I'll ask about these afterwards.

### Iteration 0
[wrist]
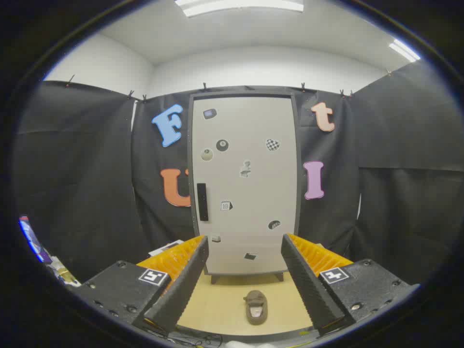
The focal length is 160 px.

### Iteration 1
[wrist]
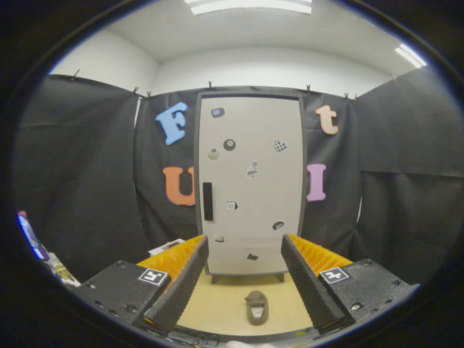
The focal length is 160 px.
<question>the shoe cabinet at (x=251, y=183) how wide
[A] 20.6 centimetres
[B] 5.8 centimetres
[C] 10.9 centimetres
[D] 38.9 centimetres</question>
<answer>D</answer>
